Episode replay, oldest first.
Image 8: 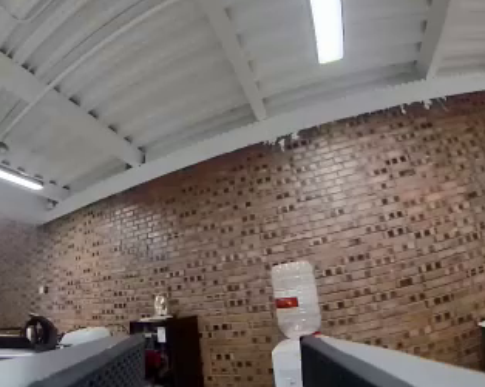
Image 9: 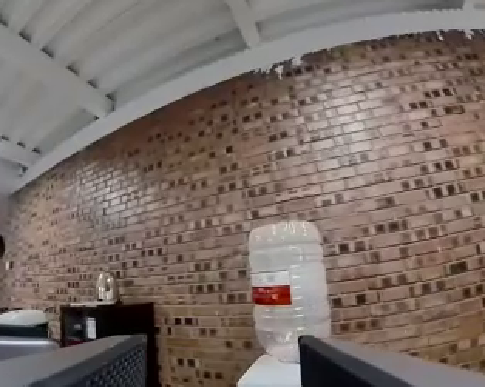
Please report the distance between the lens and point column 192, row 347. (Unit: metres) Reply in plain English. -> Looks like 1.1 m.
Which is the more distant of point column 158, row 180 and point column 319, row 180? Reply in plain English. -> That's point column 158, row 180.
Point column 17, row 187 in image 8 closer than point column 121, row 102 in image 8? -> No.
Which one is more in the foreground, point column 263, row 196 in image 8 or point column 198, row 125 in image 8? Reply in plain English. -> Point column 263, row 196 in image 8 is closer to the camera.
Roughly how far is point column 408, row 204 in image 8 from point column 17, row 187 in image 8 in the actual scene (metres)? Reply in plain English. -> Approximately 4.5 m.
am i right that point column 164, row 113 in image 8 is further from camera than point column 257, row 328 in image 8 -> Yes.
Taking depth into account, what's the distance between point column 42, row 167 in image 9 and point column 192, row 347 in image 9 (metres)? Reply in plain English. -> 2.7 m or so.
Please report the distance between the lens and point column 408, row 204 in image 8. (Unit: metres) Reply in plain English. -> Somewhere near 1.6 m.
